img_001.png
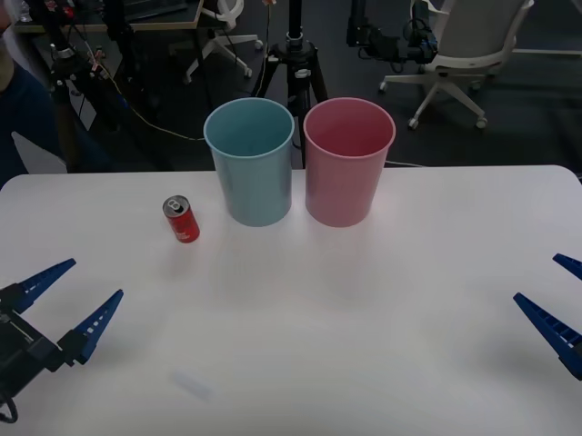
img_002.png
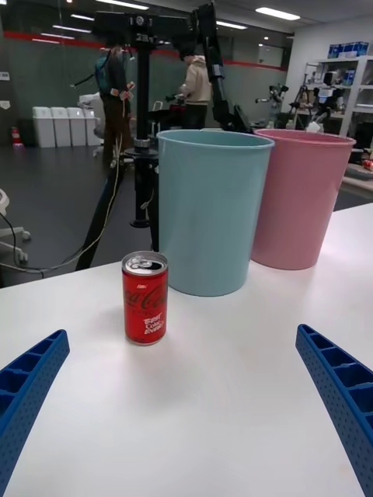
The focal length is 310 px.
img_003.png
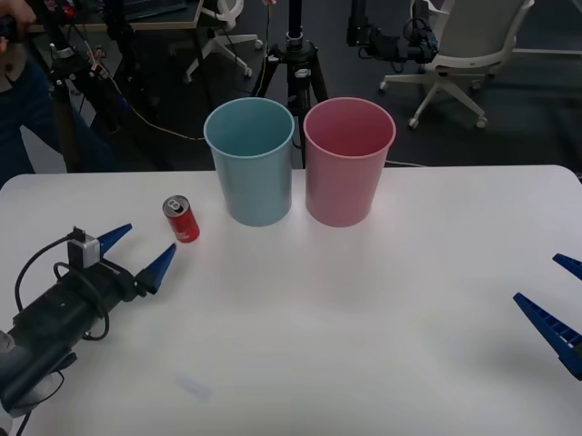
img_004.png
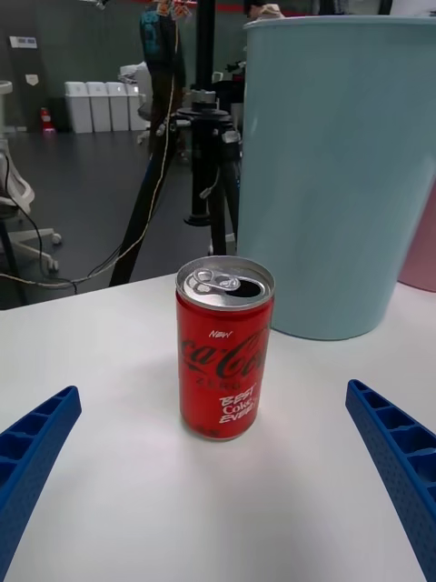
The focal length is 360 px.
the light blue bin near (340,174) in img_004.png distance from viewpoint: 0.227 meters.
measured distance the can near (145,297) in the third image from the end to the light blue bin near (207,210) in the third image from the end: 0.140 meters.
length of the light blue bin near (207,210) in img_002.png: 0.270 meters.
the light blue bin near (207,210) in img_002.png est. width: 0.144 meters.
